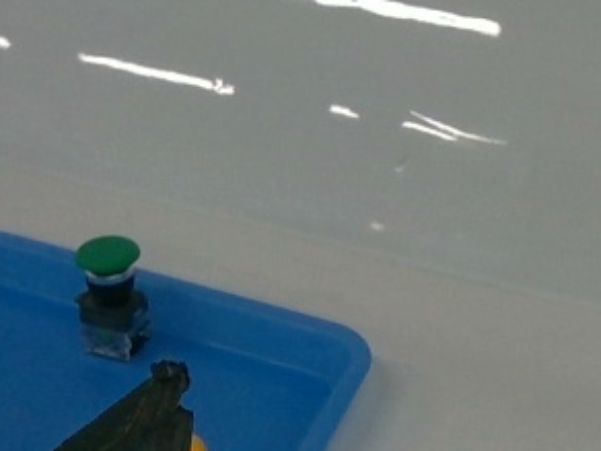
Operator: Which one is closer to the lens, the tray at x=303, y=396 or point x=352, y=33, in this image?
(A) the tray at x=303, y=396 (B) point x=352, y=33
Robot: A
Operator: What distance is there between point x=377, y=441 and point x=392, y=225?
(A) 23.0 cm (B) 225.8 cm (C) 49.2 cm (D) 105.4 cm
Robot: A
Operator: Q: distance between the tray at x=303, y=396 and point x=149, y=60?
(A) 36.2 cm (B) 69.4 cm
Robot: A
